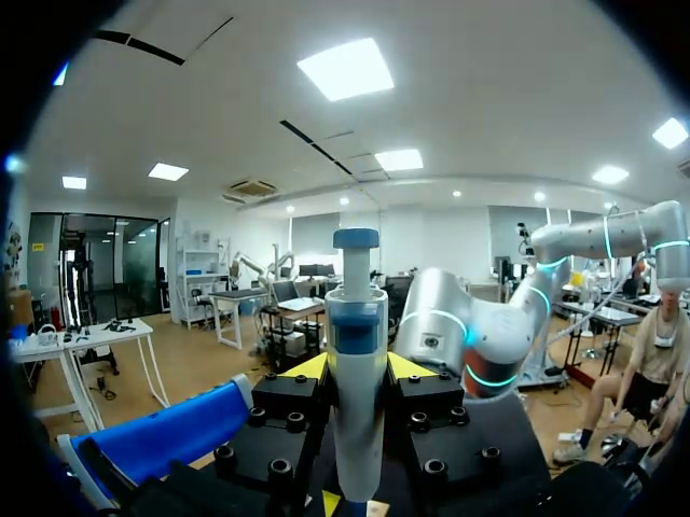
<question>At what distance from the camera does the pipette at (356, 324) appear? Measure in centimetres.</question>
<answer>9.8 cm</answer>
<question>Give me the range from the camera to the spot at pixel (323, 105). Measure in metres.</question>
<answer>1.725 m</answer>
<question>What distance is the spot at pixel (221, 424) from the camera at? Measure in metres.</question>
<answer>0.195 m</answer>
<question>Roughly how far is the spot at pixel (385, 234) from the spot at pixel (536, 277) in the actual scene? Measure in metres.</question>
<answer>5.033 m</answer>
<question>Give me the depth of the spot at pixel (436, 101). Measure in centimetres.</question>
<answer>159.6 cm</answer>
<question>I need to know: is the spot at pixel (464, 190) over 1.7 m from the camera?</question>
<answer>yes</answer>
